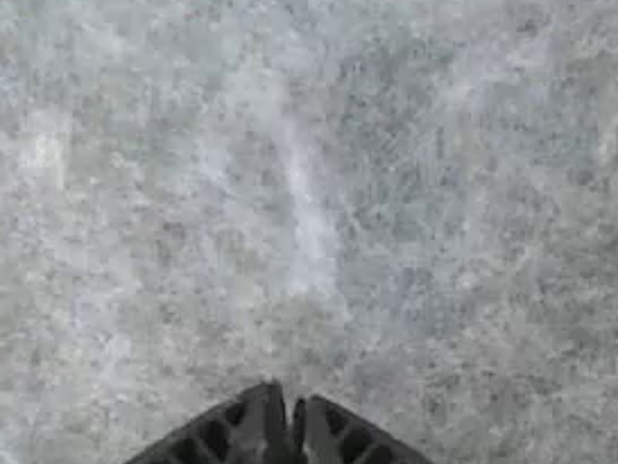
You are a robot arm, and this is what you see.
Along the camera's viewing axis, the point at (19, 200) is 13 cm out.
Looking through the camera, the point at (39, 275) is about 13 cm away.
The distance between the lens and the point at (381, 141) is 15 cm.
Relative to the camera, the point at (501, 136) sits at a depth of 15 cm.
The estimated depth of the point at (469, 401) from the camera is 14 cm.
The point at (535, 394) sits 15 cm from the camera.
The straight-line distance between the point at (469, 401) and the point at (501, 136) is 4 cm.
